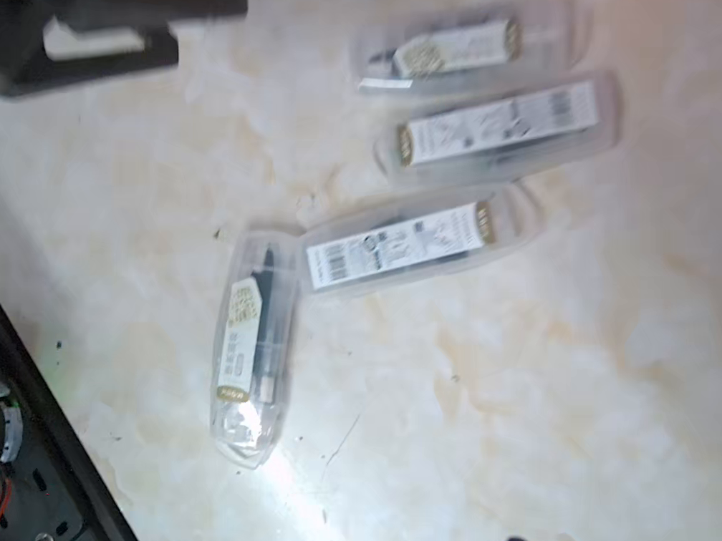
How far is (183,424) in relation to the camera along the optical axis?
1.061 feet

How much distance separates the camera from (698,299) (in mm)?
281

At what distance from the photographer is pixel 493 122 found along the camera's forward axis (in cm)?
30.6

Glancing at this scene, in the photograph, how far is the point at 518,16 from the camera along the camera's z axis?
0.328 metres

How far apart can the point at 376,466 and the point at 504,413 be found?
0.277 ft

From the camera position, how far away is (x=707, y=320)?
278mm

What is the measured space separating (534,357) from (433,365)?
60mm

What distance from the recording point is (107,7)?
0.163 meters

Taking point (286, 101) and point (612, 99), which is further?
point (286, 101)

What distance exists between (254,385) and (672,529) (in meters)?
0.252

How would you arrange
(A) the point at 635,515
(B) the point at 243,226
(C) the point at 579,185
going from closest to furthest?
1. (A) the point at 635,515
2. (C) the point at 579,185
3. (B) the point at 243,226

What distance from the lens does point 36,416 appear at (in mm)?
343

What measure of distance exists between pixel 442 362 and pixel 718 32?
0.815 ft

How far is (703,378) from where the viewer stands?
27.3 centimetres

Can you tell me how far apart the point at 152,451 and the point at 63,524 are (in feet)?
0.263

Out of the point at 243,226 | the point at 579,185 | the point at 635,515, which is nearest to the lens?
the point at 635,515

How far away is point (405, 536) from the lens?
0.937 ft

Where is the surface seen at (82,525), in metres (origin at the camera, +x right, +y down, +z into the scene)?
(-0.192, 0.164, 0.316)

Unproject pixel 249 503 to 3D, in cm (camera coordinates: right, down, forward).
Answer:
(-7.4, 14.3, 30.6)

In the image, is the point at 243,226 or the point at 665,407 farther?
the point at 243,226

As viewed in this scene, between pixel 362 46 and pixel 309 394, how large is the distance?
226 mm

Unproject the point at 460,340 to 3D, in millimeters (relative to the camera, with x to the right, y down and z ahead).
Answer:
(61, 41, 300)
